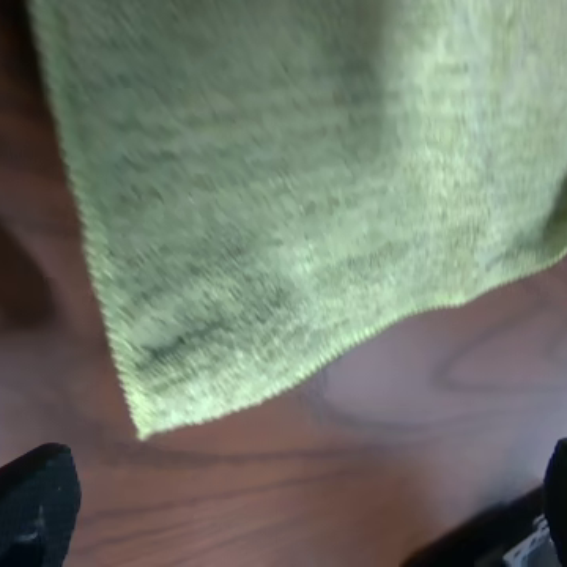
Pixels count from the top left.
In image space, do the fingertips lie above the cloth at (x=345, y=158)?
no
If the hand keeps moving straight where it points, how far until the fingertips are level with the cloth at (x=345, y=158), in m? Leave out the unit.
0.077
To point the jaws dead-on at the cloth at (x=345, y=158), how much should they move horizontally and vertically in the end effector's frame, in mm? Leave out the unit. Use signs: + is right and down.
[+13, -40]
